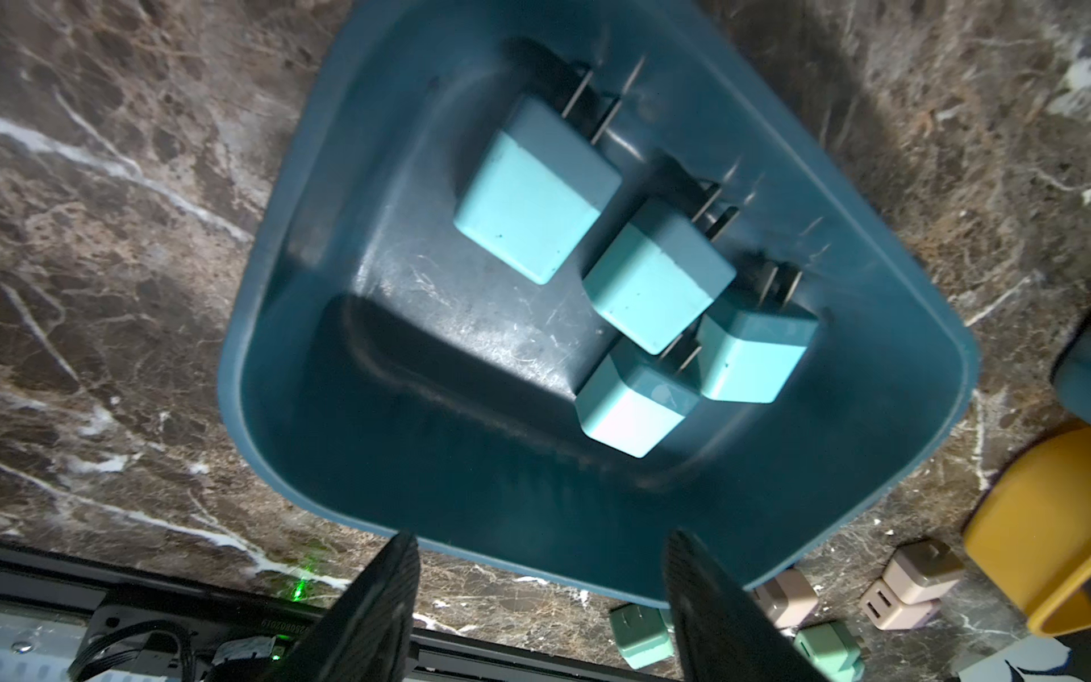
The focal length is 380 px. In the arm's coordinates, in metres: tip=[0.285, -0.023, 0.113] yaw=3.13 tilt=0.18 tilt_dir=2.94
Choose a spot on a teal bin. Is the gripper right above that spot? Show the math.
Teal bin: pixel (407, 367)
Where the gripper would land: (502, 345)
Offset right in the image ≈ -0.045 m
Offset up in the image ≈ -0.007 m
Image right, in the arm's axes = (cos(yaw), sin(yaw)) = (cos(3.13), sin(3.13)) = (-1.000, 0.012)
Image up, in the arm's axes = (-sin(yaw), cos(yaw)) = (-0.012, -1.000)
Move = offset right × image right + offset up × image up = -0.045 × (-1.000, 0.012) + (-0.007) × (-0.012, -1.000) = (0.045, 0.006) m
New position = tip + move = (0.285, -0.023) + (0.045, 0.006) = (0.330, -0.017) m
Distance to move = √(0.045² + 0.006²) = 0.045 m
Lined up (within 0.02 m)? 0.045 ≥ 0.02, so no
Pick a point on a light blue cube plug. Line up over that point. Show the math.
Light blue cube plug: pixel (543, 186)
Where the gripper would land: (502, 345)
Offset right in the image ≈ 0.013 m
Offset up in the image ≈ 0.070 m
Image right, in the arm's axes = (cos(yaw), sin(yaw)) = (cos(3.13), sin(3.13)) = (-1.000, 0.012)
Image up, in the arm's axes = (-sin(yaw), cos(yaw)) = (-0.012, -1.000)
Move = offset right × image right + offset up × image up = 0.013 × (-1.000, 0.012) + 0.070 × (-0.012, -1.000) = (-0.014, -0.070) m
New position = tip + move = (0.285, -0.023) + (-0.014, -0.070) = (0.271, -0.093) m
Distance to move = √((-0.014)² + (-0.070)²) = 0.071 m
Lined up to begin with (within 0.02 m)? 0.071 ≥ 0.02, so no
